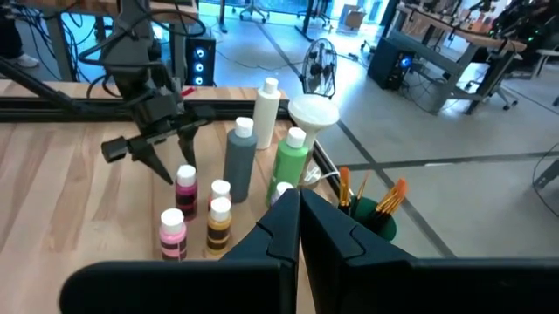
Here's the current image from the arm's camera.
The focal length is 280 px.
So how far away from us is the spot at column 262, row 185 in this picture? Approximately 22.5 inches.
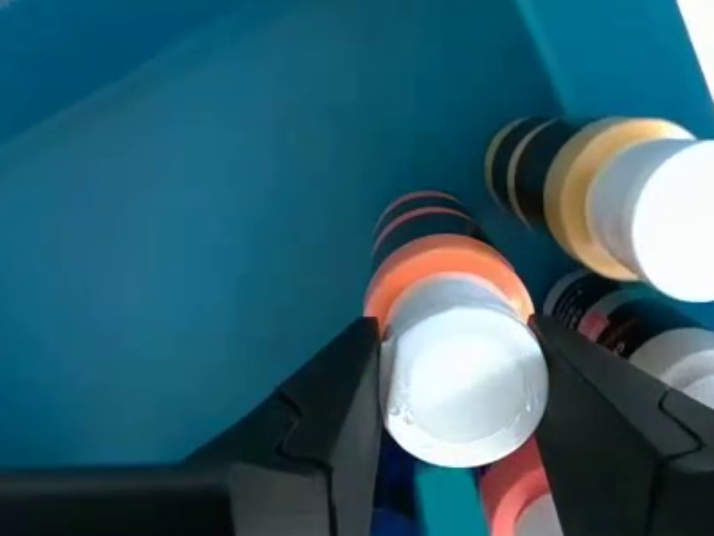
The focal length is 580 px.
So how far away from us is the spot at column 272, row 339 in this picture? Approximately 8.1 inches.
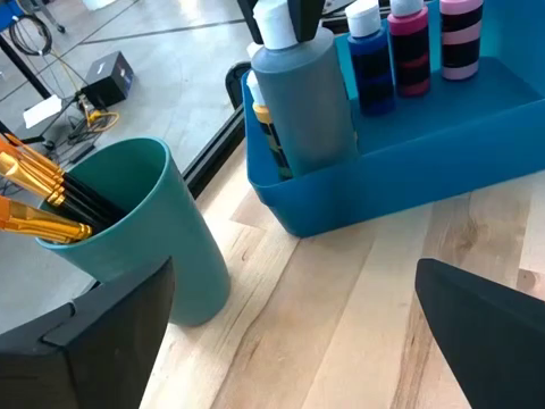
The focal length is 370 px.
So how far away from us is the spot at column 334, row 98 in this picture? Approximately 8.6 inches.
